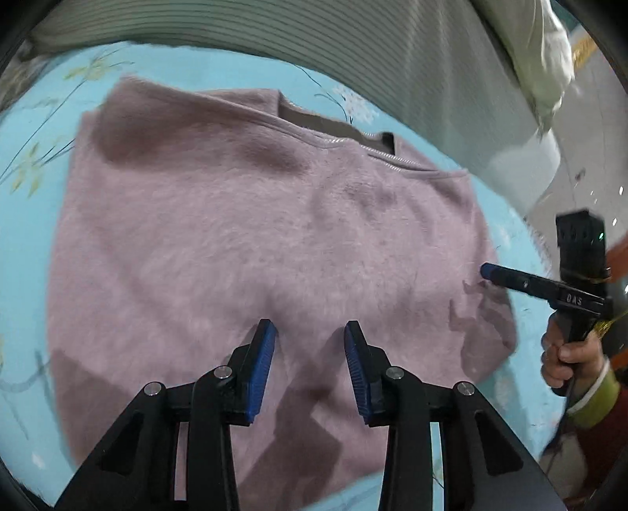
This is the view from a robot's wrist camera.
the depth at the point at column 125, row 131?
Answer: 11.0 centimeters
Checking: how far is the point at column 179, row 267 from the point at column 125, row 131?
Answer: 10.7 centimeters
Which is the more distant of the point at column 436, row 253 and the point at column 403, row 70?
Answer: the point at column 403, row 70
Does the point at column 348, row 65 appear deeper in the image than the point at column 193, row 209?
Answer: yes
Any idea how far the point at column 319, row 87 is from the point at column 348, row 65?
Answer: 7.7 centimeters
Report the depth value at the point at column 179, row 267.
Answer: 12.3 centimeters
I'd like the distance from the camera to the point at column 319, row 87.
Answer: 26.1 centimeters
